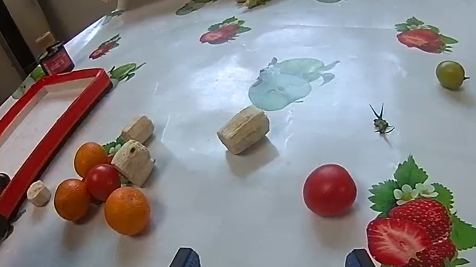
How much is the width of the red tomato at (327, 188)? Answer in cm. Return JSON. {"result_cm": 3}
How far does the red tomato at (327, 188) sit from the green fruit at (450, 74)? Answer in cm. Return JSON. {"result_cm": 17}
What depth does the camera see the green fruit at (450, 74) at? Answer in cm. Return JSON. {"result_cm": 25}
